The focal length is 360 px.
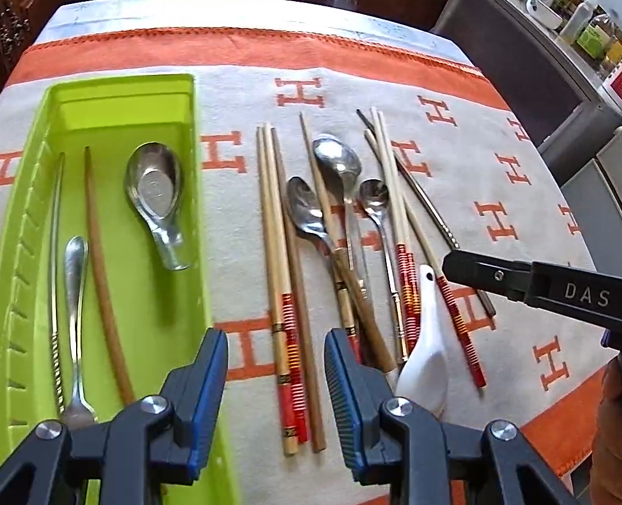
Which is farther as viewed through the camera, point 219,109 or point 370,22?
point 370,22

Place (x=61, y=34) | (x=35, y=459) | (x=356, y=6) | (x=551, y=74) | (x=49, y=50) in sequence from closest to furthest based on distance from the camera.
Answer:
1. (x=35, y=459)
2. (x=49, y=50)
3. (x=61, y=34)
4. (x=551, y=74)
5. (x=356, y=6)

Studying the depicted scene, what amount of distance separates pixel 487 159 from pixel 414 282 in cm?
21.7

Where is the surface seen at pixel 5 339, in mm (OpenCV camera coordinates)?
(-152, 45, 125)

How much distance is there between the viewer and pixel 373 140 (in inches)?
12.12

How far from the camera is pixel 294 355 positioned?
7.81 inches

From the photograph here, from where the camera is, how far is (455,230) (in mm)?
292

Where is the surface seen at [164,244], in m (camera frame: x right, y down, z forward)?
(-0.085, -0.005, 0.193)

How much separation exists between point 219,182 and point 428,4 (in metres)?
1.074

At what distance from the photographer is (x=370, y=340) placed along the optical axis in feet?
0.704

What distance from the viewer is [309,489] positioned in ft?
0.552

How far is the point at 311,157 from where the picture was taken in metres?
0.276

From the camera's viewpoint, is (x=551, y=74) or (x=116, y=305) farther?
(x=551, y=74)

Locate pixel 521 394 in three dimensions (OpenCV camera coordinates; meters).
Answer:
(0.177, 0.115, 0.237)

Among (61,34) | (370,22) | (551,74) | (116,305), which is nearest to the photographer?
(116,305)

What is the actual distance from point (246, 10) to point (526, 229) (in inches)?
17.00

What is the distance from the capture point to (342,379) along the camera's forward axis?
9.3 centimetres

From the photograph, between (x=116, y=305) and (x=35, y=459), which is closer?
(x=35, y=459)

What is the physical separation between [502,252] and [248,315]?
24.0 cm

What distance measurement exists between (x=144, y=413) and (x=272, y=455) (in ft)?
0.419

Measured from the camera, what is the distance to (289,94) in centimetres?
31.0

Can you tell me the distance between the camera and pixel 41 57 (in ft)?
0.831

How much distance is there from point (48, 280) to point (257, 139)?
0.616ft
